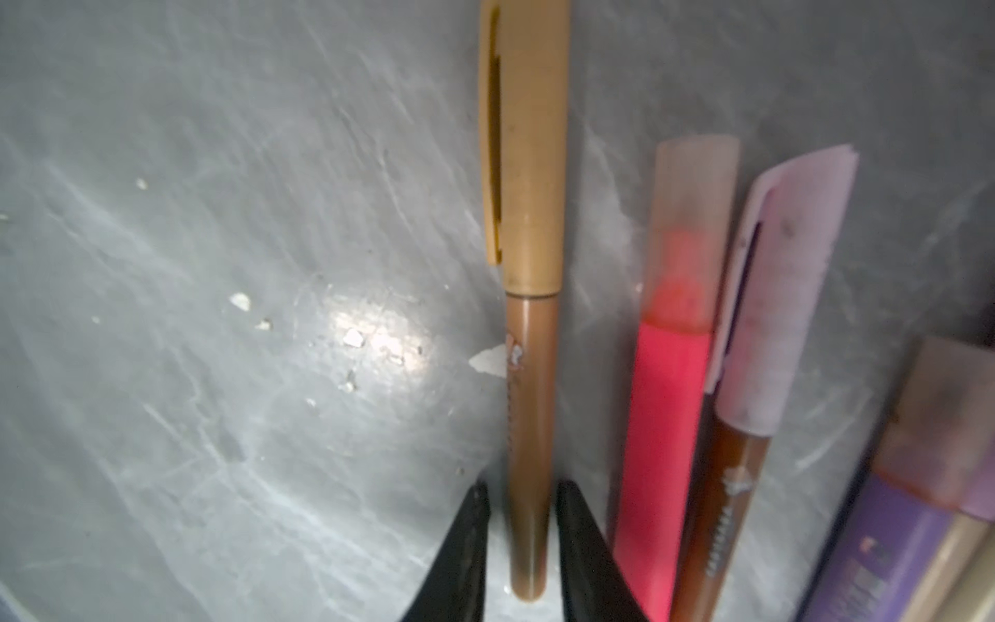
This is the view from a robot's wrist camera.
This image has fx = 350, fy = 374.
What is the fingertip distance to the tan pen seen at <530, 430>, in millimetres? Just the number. 26
